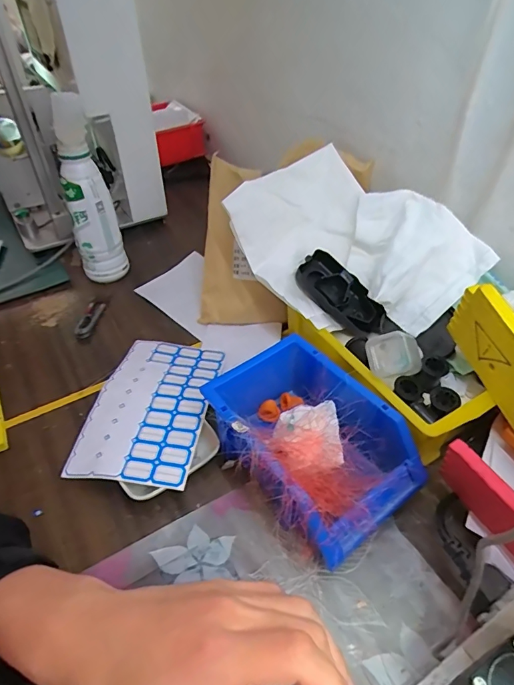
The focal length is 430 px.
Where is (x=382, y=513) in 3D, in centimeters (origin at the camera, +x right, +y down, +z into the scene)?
(10.4, 14.2, 35.3)

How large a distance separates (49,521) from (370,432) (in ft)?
0.983

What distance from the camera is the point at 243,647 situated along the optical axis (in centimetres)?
19.1

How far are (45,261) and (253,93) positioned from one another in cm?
61.5

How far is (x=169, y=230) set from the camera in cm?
78.3

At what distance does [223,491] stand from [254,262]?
0.841 feet

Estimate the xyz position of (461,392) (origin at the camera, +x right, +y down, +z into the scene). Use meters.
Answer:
(0.207, 0.051, 0.432)

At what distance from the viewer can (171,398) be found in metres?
0.455

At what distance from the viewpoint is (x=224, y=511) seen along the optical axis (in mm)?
389

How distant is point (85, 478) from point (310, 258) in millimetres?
333

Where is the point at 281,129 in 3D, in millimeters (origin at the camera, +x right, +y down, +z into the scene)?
(63, -553, 1109)

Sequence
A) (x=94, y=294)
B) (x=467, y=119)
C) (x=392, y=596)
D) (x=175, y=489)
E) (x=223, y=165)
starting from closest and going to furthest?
(x=392, y=596) < (x=175, y=489) < (x=467, y=119) < (x=223, y=165) < (x=94, y=294)

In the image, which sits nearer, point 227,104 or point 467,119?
point 467,119

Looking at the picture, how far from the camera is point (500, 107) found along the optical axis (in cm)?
41.6

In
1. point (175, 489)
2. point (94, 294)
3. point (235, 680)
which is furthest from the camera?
point (94, 294)

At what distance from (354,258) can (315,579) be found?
13.67 inches

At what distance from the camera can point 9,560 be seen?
0.266 metres

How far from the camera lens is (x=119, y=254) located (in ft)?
2.104

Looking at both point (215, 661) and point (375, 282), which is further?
point (375, 282)

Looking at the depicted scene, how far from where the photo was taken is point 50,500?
1.305ft

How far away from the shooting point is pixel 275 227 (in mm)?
508

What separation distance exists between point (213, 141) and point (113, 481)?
88.0 cm

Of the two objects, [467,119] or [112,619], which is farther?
[467,119]
